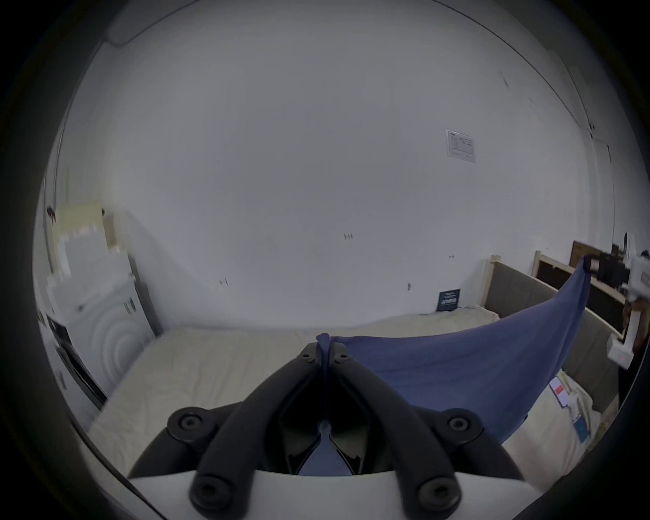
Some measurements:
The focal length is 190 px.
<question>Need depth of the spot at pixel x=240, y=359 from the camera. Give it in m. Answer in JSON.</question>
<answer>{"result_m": 0.723}</answer>
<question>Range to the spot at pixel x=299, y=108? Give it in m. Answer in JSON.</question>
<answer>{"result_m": 0.686}</answer>
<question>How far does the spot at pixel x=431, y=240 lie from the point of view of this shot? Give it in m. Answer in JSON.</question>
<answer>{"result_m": 0.906}</answer>
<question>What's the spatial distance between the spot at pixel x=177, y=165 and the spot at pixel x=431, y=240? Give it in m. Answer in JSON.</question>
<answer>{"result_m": 1.382}</answer>
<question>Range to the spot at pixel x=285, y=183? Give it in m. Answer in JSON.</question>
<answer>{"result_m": 0.792}</answer>
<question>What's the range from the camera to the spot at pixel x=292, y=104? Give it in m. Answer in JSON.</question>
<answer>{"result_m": 0.679}</answer>
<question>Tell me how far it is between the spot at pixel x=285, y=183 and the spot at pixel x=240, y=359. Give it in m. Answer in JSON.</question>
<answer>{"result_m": 0.803}</answer>
